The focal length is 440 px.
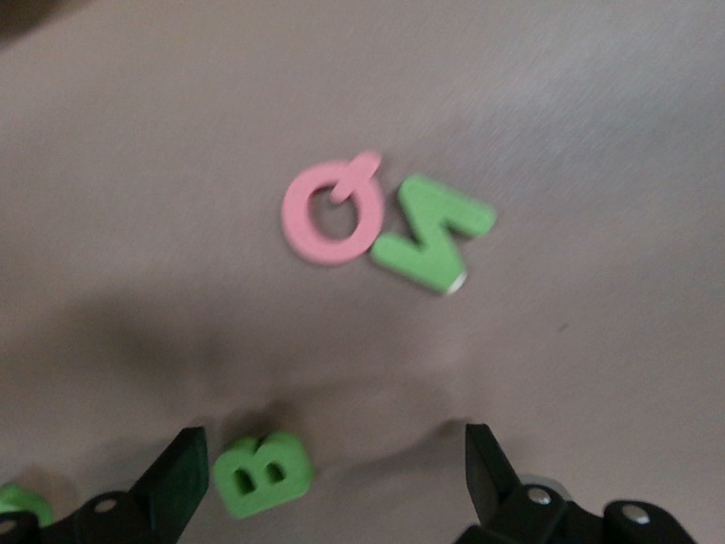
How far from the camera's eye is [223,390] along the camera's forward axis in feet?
0.52

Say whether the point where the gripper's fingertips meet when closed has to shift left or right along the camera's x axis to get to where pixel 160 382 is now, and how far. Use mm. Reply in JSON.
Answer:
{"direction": "left", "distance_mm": 64}

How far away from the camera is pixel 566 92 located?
0.14 metres

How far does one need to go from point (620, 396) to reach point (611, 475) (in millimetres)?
29

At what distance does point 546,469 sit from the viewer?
0.15 m

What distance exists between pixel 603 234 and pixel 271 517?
15.6 cm

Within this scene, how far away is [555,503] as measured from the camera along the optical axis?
10.0 centimetres

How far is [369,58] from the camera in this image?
14.4 cm

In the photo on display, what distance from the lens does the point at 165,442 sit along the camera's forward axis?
163mm

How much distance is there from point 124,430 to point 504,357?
0.14m

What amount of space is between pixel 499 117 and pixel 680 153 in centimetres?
5.9

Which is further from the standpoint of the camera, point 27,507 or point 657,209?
point 27,507

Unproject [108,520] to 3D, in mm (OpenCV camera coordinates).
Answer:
(-58, 56, 98)

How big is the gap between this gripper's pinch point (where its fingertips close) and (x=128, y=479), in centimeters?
8.1

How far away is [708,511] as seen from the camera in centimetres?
15.1

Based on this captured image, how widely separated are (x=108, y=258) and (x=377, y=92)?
0.11 meters

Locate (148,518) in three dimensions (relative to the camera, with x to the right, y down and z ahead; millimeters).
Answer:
(-55, 62, 111)

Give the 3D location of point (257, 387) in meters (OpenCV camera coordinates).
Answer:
(-0.039, 0.041, 0.158)

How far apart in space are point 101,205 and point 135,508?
0.10 meters

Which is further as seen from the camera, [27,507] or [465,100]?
[27,507]

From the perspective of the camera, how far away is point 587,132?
0.14 metres

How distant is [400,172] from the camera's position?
0.482 ft

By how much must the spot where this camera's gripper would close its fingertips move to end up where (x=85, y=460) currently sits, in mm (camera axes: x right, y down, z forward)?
(-96, 12, 2)

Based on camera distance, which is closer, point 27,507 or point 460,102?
point 460,102

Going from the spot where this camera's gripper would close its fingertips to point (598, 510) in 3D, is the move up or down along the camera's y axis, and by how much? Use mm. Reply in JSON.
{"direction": "down", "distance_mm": 24}
